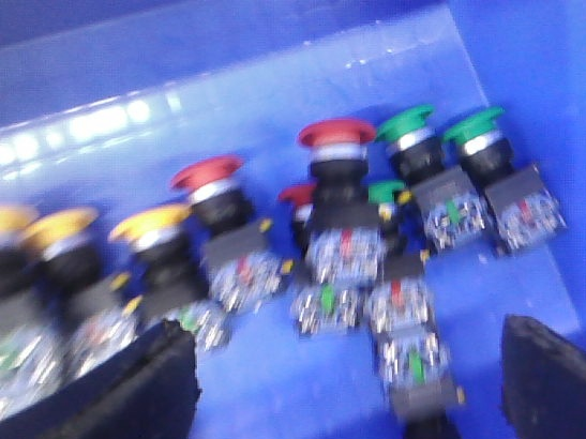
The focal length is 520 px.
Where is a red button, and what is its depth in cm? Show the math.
Pixel: (206, 171)
Edge pixels: (171, 186), (240, 158)
Size in the image = sqrt((240 - 171)^2 + (186 - 158)^2) = 74 px
Real size: about 3.7 cm
Distance = focal length * real size / size in the image = 520 * 3.7 / 74 = 26.0 cm
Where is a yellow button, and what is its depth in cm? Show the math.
Pixel: (60, 225)
Edge pixels: (54, 213), (66, 238)
Size in the image = sqrt((66 - 54)^2 + (238 - 213)^2) = 28 px
Real size: about 1.3 cm
Distance = focal length * real size / size in the image = 520 * 1.3 / 28 = 24.1 cm
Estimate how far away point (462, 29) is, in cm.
32.0
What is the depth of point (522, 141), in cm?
29.8
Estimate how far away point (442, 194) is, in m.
0.275
